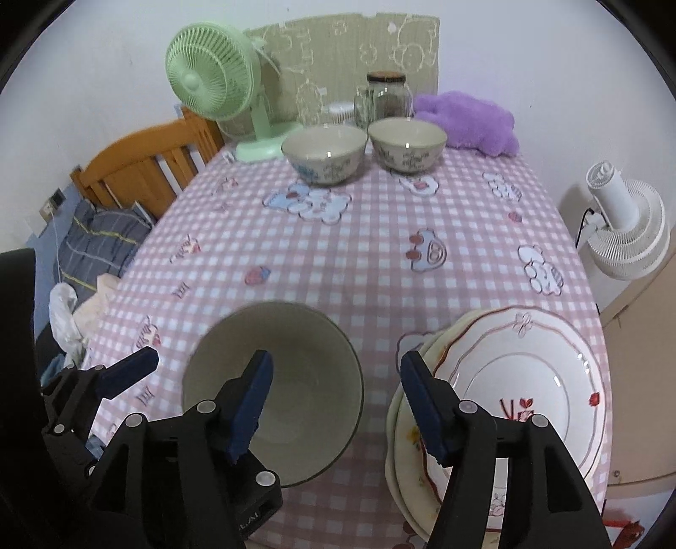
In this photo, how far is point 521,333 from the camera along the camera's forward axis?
0.562 ft

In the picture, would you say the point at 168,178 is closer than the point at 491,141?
No

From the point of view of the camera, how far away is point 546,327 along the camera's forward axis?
16.3cm

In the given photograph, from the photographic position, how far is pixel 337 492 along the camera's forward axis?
16.4 cm

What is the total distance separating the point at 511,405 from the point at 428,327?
0.359 ft

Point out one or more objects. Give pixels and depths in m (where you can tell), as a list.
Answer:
- purple plush [473,123]: 0.369 m
- green fan [211,80]

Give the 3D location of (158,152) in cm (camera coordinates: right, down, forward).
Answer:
(-57.0, -44.1, 60.8)

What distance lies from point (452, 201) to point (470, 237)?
0.073 metres

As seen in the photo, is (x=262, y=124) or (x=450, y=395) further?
(x=262, y=124)

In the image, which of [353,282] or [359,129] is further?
[359,129]

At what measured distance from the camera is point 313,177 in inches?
13.34

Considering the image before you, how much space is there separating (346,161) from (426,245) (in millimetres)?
150

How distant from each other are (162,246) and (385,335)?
369 millimetres

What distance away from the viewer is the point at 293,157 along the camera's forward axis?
1.027 feet

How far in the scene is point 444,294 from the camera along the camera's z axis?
0.254 metres

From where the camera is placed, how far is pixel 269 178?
41.5 cm

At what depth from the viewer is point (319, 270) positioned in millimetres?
288

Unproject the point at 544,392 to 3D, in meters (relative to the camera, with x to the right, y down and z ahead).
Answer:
(0.178, 0.088, 0.155)
